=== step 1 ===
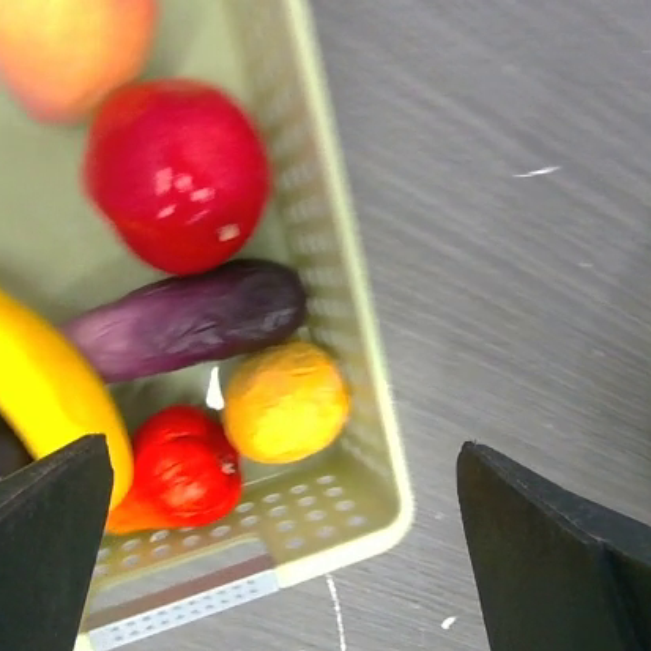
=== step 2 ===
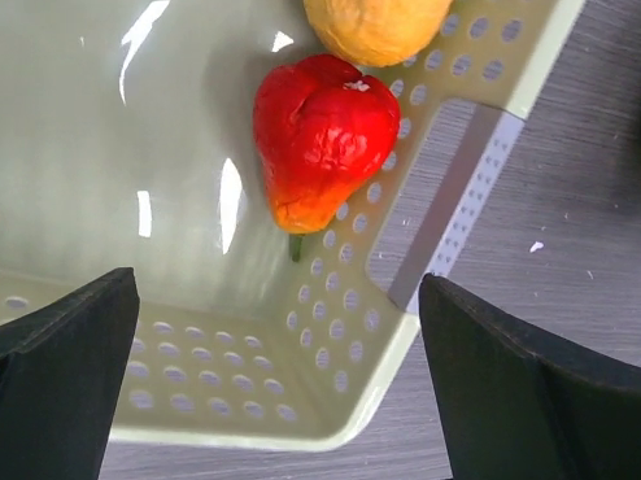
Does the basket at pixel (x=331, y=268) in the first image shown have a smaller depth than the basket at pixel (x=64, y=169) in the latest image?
no

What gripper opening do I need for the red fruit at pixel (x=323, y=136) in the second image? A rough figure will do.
around 6 centimeters

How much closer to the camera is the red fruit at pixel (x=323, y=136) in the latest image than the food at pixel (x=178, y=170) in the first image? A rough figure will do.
4 centimeters

